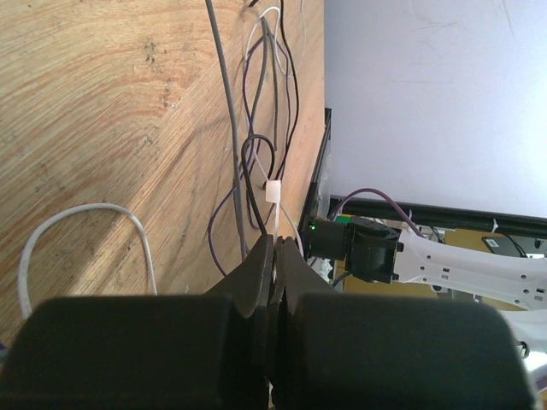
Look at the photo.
### Give the depth of the spot at (206, 21) relative to the camera. I need it in cm.
17.8 centimeters

### Which lies at a shorter distance from the camera: the spot at (444, 137) or the spot at (107, 25)?
The spot at (107, 25)

### How far is the spot at (245, 14) away from the spot at (107, 25)? I need it in cm.
13.8 centimeters

### Can you measure the spot at (444, 137) to the spot at (222, 251)? I need it in cm.
64.1 centimeters

### The spot at (315, 355) from the spot at (206, 21), distance? I need it in cm.
19.0 centimeters

